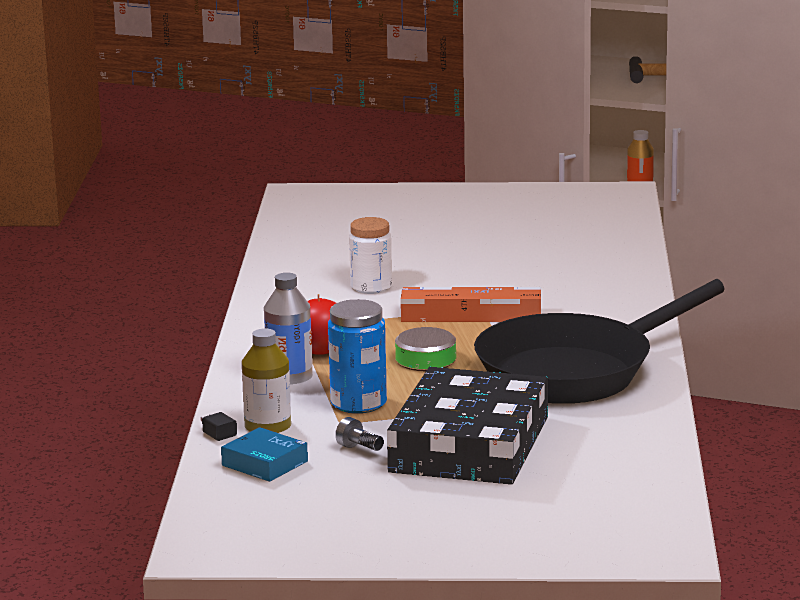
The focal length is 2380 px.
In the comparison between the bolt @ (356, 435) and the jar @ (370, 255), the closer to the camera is the bolt.
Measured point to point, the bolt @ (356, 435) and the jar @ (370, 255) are 56 centimeters apart.
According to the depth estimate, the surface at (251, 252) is 375 centimeters from the camera.
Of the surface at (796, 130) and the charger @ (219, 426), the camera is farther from the surface at (796, 130).
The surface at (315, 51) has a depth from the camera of 685 centimeters.
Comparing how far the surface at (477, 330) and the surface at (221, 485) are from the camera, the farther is the surface at (477, 330).
